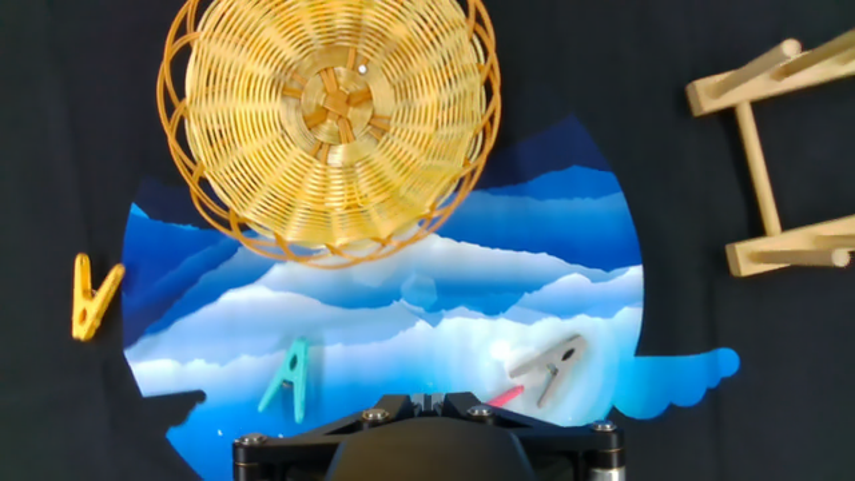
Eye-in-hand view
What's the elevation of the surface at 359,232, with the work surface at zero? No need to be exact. Its height is 24 mm.
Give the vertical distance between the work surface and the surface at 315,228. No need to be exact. It's 22 mm up.
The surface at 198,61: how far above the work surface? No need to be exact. Its height is 27 mm.
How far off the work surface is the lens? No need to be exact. It's 420 mm up.
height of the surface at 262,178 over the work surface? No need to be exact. Its height is 15 mm.
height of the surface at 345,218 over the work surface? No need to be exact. It's 16 mm up.
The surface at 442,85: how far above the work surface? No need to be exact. It's 15 mm up.
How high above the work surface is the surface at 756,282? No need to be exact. It's 0 mm up.
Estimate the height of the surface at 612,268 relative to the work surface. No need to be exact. It's 0 mm up.
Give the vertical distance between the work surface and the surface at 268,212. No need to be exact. Its height is 24 mm.
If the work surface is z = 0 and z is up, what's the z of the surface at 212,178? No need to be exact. Its height is 29 mm.
